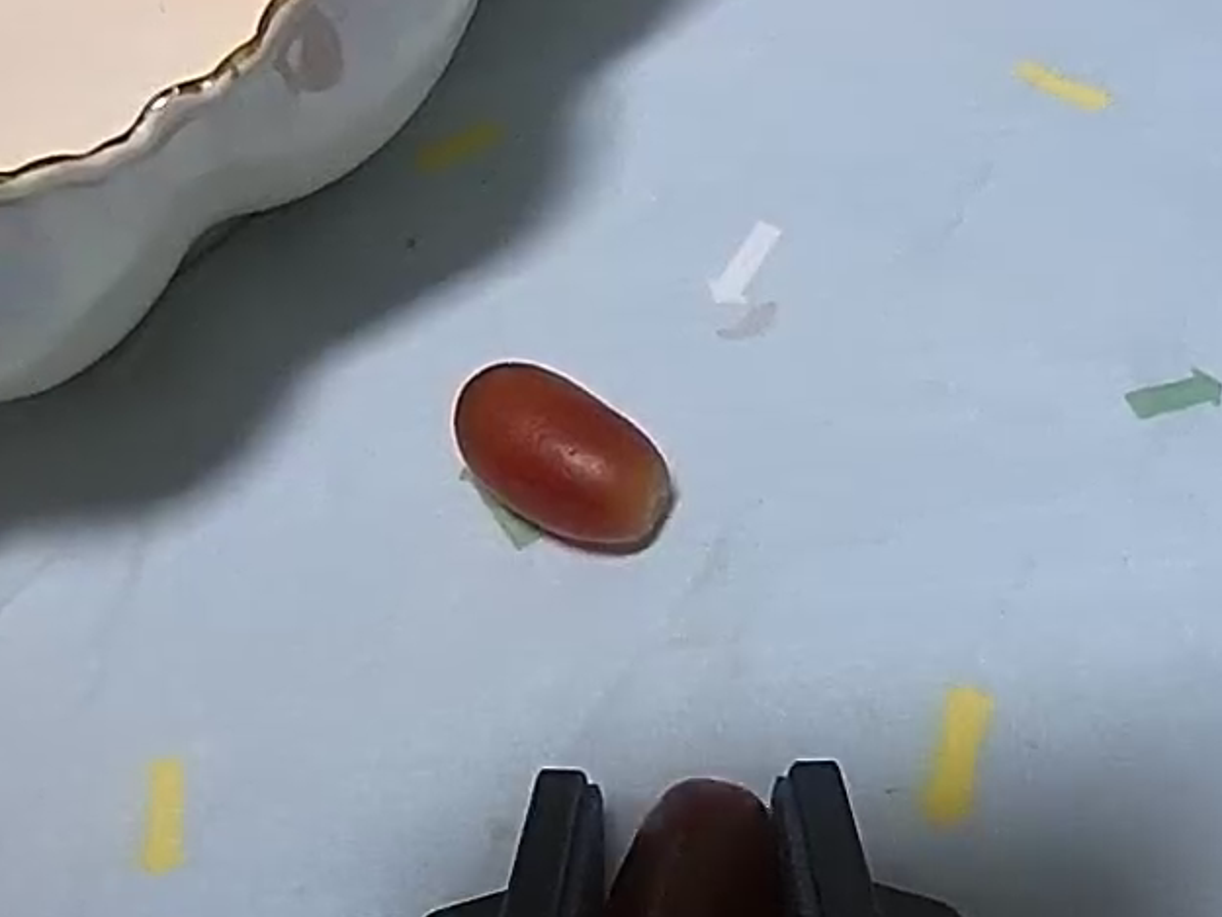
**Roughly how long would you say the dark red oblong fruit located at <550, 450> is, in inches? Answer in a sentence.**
The estimate for the length of the dark red oblong fruit located at <550, 450> is 1.2 inches.

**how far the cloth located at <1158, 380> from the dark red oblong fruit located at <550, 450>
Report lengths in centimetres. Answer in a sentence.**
Measured point to point, the cloth located at <1158, 380> and the dark red oblong fruit located at <550, 450> are 8.0 centimetres apart.

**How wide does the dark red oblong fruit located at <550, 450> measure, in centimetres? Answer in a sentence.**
The estimated width of the dark red oblong fruit located at <550, 450> is 1.7 centimetres.

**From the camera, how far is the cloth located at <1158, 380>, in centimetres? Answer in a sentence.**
The range from the camera to the cloth located at <1158, 380> is 15.1 centimetres.

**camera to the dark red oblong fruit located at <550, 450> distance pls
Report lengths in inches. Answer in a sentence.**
The z-distance from the camera to the dark red oblong fruit located at <550, 450> is 5.7 inches.

